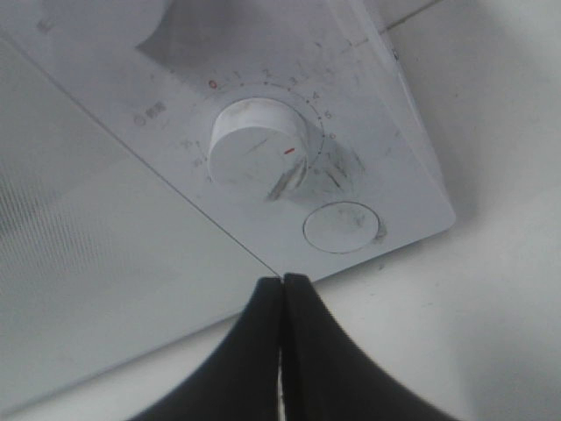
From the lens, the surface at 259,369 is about 7 cm away.
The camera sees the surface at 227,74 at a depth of 15 cm.
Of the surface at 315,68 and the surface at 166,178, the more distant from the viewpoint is the surface at 166,178.
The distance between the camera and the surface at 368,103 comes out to 16 cm.
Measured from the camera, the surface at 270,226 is 20 cm away.
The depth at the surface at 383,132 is 17 cm.
